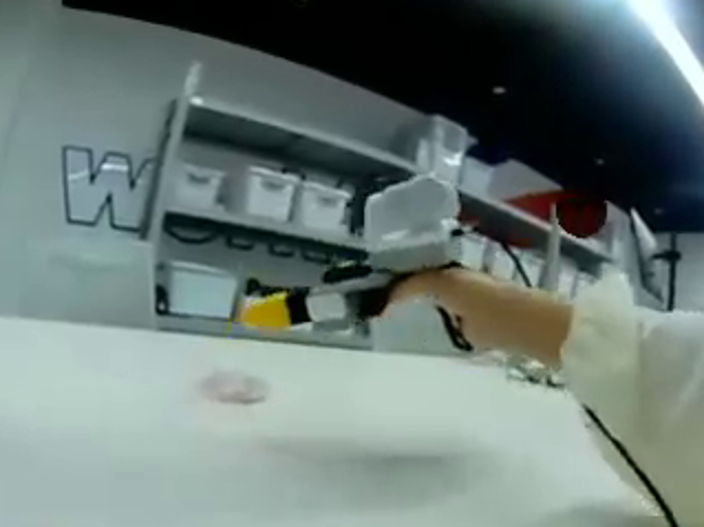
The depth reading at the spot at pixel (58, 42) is 2.41 meters.
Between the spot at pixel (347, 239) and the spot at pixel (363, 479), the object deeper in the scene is the spot at pixel (347, 239).
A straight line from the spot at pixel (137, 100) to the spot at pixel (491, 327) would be 3.06 meters long.
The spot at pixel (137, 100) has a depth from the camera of 2.74 meters.
